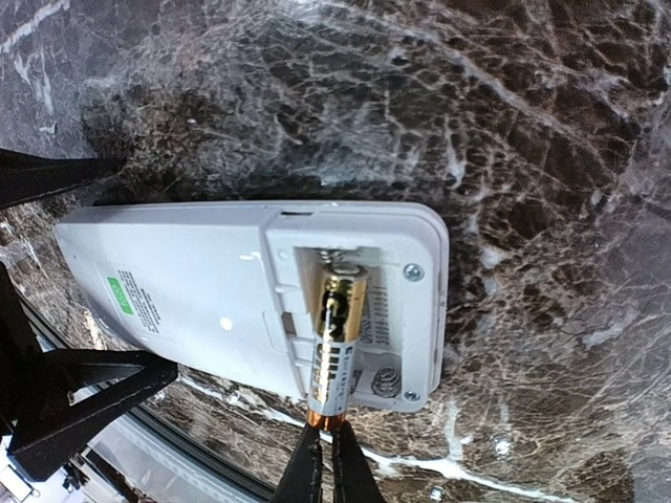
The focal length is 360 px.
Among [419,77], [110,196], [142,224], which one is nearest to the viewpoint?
[419,77]

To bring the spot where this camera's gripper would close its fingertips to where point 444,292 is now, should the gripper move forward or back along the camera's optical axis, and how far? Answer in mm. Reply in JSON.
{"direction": "back", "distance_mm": 20}

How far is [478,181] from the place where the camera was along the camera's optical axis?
0.065 metres

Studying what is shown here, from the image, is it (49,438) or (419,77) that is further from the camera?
(49,438)

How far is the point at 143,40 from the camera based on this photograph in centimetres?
7.7

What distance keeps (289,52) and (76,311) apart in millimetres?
204

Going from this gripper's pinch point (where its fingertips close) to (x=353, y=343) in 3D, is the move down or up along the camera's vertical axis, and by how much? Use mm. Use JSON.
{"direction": "up", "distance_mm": 32}

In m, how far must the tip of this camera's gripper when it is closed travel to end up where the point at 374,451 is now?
0.046

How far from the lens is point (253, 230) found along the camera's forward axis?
0.238 ft

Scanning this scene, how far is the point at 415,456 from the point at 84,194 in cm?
16.5

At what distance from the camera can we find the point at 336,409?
0.270 ft

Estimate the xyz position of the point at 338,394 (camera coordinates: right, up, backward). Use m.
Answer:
(0.003, -0.034, -0.081)

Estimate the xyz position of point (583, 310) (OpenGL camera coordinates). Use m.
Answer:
(0.060, -0.014, -0.068)

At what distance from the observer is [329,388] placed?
0.081 metres

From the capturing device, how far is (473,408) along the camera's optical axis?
9.5 cm

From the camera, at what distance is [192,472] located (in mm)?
241

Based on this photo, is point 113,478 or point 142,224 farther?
point 113,478

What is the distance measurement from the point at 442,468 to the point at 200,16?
166mm

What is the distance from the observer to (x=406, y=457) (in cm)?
12.1

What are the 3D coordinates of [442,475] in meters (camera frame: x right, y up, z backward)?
(0.047, -0.089, -0.119)

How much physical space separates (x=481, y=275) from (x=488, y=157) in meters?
0.026

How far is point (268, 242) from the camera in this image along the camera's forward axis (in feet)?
0.240

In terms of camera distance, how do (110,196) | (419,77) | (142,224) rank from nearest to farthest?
(419,77), (142,224), (110,196)

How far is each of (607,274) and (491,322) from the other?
3.0cm

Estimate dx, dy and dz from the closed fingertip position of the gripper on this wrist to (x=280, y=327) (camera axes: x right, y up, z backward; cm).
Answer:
(-1.1, 3.4, 1.1)

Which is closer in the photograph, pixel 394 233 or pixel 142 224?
pixel 394 233

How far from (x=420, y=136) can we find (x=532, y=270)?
1.48 inches
